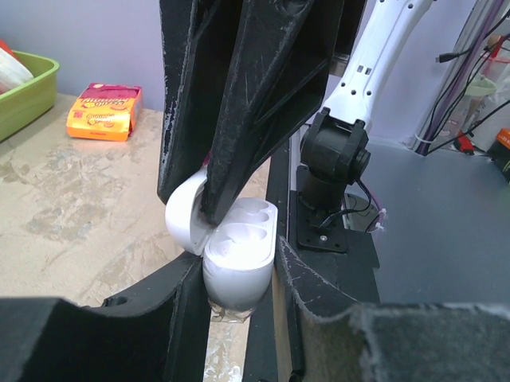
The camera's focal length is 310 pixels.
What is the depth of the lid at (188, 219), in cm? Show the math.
Real size ≈ 2.5 cm
Edges: (184, 182), (193, 253)
Apparent size = sqrt((193 - 184)^2 + (253 - 182)^2) = 72 px
Distance from the camera = focal length * real size / apparent size = 310 * 2.5 / 72 = 10.8 cm
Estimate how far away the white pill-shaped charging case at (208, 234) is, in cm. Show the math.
Real size ≈ 4.1 cm
Edges: (165, 211), (271, 269)
Apparent size = sqrt((271 - 165)^2 + (269 - 211)^2) = 121 px
Distance from the camera = focal length * real size / apparent size = 310 * 4.1 / 121 = 10.5 cm
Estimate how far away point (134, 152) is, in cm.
54.8
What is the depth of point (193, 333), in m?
0.087
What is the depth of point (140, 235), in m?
0.402
